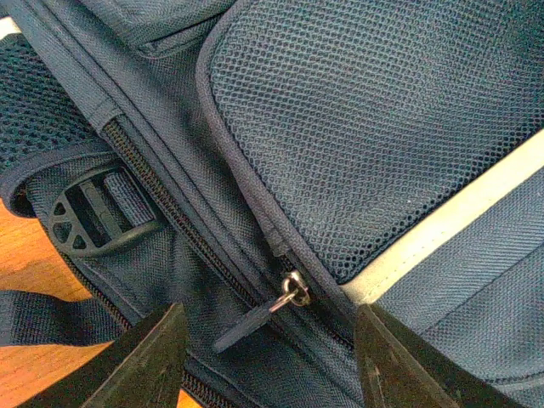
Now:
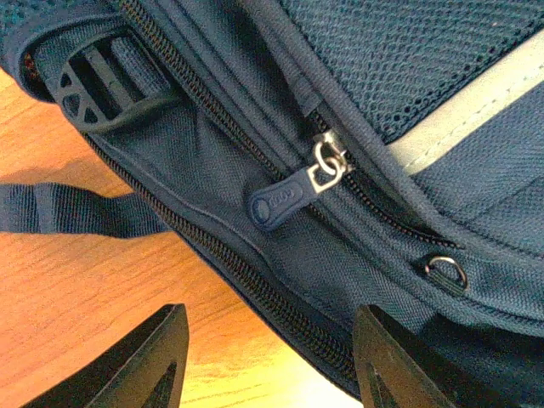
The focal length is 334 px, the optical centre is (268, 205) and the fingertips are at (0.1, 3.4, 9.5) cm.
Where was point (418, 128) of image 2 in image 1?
[362, 274]
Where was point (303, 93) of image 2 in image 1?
[275, 242]
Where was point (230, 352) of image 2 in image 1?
out of view
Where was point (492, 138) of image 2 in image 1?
[415, 283]
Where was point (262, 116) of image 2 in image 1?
[239, 251]
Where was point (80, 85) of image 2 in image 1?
[73, 214]
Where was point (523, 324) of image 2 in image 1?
out of view
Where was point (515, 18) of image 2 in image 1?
[422, 198]
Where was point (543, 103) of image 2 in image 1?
[445, 257]
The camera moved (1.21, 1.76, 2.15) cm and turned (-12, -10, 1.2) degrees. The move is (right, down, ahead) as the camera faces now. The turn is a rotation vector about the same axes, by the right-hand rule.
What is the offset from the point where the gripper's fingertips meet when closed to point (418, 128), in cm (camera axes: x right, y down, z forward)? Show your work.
Same point in image 1: (362, 274)
Lens distortion: small
Corrected for the turn = (362, 274) rotated by (12, 10, -1.2) degrees = (427, 202)
Disparity in y = 202 - 128 = 74 px
Pixels from centre = 202 - 205 = -3 px
Depth = (focal length * move down - pixels from centre * move ahead) / disparity = (334 * 1.76 - (-3) * 2.15) / 74 = (587.84 - (-6.45)) / 74 = 594.29 / 74 = 8.0 cm
Right of the camera = (x - centre x) * depth / focal length = (418 - 268) * 8.0 / 334 = 3.6 cm
Down from the camera = (y - centre y) * depth / focal length = (128 - 205) * 8.0 / 334 = -1.8 cm
Offset = (right, down, depth) - fingertips = (3.6, -1.8, 8.0) - (0.1, 3.4, 9.5) = (3.5, -5.2, -1.5) cm
Would the fingertips close on that exact spot? no
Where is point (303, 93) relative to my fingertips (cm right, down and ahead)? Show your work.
Same point in image 1: (275, 242)
Lens distortion: small
Corrected for the turn = (275, 242) rotated by (12, 10, -1.2) degrees = (334, 171)
Disparity in y = 171 - 93 = 78 px
Pixels from centre = 171 - 205 = -34 px
Depth = (focal length * move down - pixels from centre * move ahead) / disparity = (334 * 1.76 - (-34) * 2.15) / 78 = (587.84 - (-73.1)) / 78 = 660.94 / 78 = 8.5 cm
Right of the camera = (x - centre x) * depth / focal length = (303 - 268) * 8.5 / 334 = 0.9 cm
Down from the camera = (y - centre y) * depth / focal length = (93 - 205) * 8.5 / 334 = -2.9 cm
Offset = (right, down, depth) - fingertips = (0.9, -2.9, 8.5) - (0.1, 3.4, 9.5) = (0.8, -6.3, -1.0) cm
Would the fingertips close on that exact spot? no
